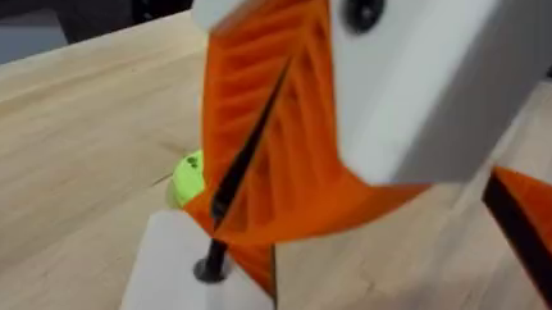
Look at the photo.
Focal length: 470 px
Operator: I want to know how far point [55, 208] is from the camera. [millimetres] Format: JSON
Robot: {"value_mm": 394}
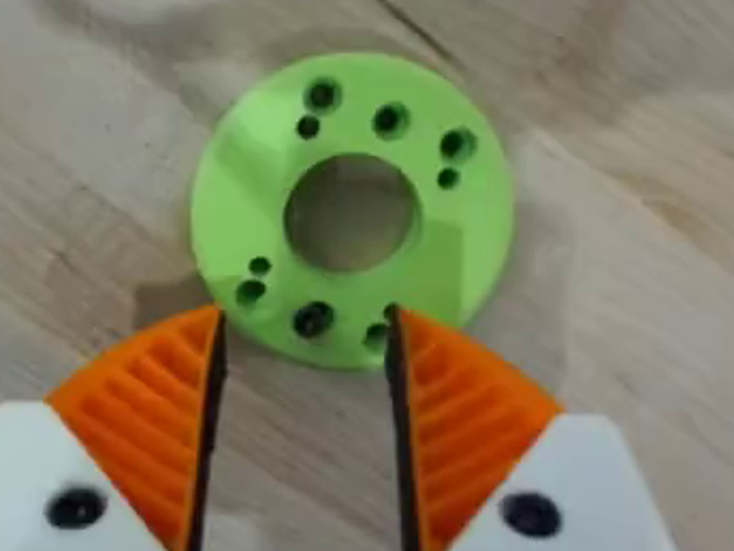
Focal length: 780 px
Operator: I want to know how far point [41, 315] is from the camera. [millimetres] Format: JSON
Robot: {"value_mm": 233}
